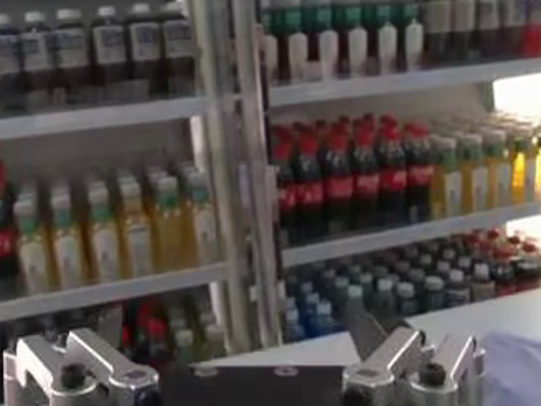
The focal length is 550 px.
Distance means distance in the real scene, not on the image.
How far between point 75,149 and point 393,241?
2.742ft

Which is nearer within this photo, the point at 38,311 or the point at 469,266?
the point at 38,311

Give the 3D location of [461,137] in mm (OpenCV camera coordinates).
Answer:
(460, -161, 1394)

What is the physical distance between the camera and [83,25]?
104.4 cm

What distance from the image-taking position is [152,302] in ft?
4.24

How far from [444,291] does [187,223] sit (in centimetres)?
67.2

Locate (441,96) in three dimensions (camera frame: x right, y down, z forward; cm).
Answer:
(52.0, -33.0, 174.9)

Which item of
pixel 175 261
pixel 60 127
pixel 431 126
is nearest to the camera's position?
pixel 60 127

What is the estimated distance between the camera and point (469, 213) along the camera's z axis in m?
1.40

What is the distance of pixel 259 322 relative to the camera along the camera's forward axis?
3.828ft

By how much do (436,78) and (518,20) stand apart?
0.957 feet

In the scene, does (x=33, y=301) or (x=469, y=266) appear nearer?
(x=33, y=301)

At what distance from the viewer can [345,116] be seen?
1.62 metres

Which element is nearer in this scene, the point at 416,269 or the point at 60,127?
the point at 60,127

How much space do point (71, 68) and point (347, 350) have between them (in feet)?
2.52

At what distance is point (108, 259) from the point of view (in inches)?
43.58

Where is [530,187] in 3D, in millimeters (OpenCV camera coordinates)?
(648, -41, 1460)

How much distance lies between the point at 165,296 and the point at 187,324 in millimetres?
123

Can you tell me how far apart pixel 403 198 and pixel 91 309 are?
2.607 ft

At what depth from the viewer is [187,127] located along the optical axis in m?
1.47

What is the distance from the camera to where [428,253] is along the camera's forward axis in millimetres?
1587

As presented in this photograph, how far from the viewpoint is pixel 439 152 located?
136.0cm

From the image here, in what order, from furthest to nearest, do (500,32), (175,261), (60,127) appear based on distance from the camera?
(500,32) → (175,261) → (60,127)
